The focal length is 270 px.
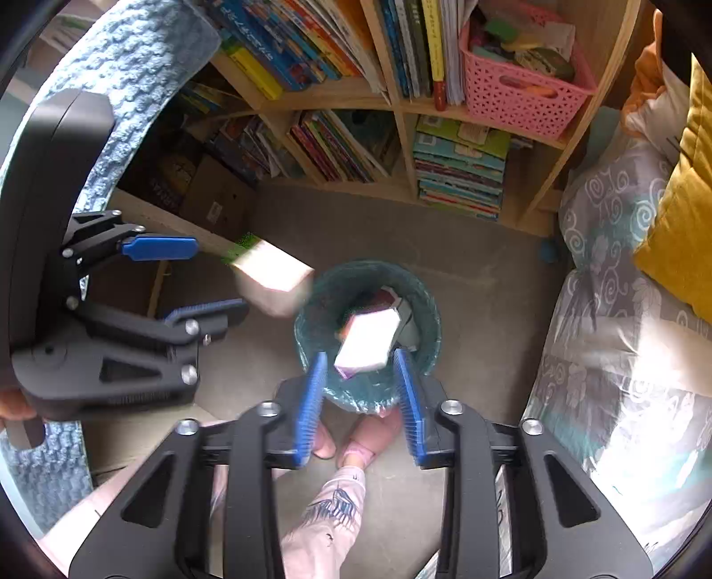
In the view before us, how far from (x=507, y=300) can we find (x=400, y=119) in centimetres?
50.0

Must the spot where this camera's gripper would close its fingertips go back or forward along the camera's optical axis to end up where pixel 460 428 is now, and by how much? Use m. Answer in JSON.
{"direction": "back", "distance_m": 0.063}

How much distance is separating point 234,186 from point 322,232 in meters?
0.319

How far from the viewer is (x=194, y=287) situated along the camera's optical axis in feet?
2.848

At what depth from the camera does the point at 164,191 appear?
54.1 cm

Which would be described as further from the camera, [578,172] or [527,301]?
[527,301]

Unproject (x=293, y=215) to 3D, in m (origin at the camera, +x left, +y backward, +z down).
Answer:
(0.207, -0.818, -0.231)

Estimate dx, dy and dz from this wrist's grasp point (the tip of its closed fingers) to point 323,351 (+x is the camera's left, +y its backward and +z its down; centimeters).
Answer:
(7.2, -39.0, 8.2)

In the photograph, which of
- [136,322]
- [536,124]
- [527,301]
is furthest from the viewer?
[527,301]

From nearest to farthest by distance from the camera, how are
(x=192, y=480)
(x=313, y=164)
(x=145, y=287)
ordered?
(x=192, y=480)
(x=313, y=164)
(x=145, y=287)

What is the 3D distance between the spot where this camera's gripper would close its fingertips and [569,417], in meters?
0.383

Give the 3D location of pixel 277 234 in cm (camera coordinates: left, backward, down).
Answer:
(26.0, -82.0, -17.5)

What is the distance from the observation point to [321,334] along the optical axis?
526 mm

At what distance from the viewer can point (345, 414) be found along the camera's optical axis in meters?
0.677

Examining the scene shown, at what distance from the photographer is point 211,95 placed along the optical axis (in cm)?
43.4

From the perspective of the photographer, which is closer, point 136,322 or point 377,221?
point 136,322

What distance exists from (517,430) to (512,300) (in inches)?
26.03

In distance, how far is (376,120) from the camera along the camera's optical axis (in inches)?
24.73

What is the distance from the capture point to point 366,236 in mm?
750

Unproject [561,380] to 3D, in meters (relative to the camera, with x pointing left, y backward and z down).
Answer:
(-0.341, -0.351, 0.153)

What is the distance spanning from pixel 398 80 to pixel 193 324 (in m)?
0.416

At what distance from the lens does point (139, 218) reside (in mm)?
370

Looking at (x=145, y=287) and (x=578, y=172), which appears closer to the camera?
(x=578, y=172)

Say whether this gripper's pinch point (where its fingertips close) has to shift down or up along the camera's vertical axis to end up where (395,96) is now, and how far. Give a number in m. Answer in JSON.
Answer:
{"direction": "up", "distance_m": 0.336}

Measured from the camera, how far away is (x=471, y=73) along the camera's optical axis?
9.51 inches

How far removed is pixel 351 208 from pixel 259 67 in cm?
48.3

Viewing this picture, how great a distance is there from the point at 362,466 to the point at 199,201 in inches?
31.20
